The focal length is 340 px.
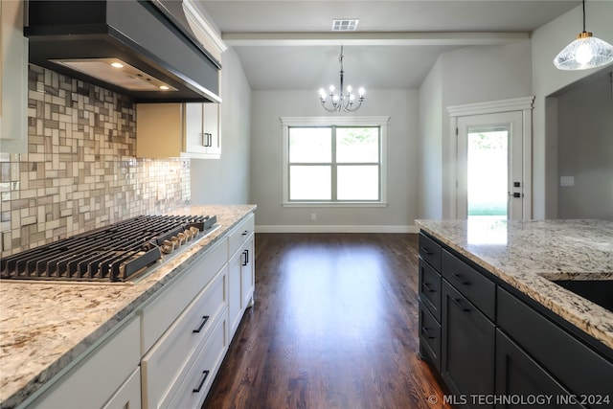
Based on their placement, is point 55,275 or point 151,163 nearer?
point 55,275

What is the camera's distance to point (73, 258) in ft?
3.70

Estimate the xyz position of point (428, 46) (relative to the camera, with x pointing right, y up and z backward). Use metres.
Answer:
(1.84, 2.38, -5.16)

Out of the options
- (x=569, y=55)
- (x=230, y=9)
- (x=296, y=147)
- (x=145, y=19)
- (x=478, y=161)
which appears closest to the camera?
(x=145, y=19)

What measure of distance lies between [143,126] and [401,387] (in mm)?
2205

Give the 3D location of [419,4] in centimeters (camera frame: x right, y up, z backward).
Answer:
(125, 222, -381)

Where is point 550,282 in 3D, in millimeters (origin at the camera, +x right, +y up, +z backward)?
(772, -246, -1088)

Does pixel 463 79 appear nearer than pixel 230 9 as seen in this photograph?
No

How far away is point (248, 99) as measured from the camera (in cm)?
646

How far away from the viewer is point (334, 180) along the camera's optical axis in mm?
6914

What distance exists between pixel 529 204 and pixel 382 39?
115 inches

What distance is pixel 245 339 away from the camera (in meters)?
2.49

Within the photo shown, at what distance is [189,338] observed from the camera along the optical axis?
1432mm

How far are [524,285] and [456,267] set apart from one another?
21.7 inches

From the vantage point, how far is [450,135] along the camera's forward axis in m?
5.19

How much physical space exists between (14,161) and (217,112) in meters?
1.75

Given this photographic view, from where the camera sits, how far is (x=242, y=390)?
1.91m

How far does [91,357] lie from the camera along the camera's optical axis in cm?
77

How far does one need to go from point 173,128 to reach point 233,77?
337cm

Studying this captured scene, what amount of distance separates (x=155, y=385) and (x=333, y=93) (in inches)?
240

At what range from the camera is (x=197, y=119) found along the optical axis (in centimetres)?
238

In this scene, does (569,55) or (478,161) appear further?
(478,161)

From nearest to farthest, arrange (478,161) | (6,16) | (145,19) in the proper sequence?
(6,16), (145,19), (478,161)
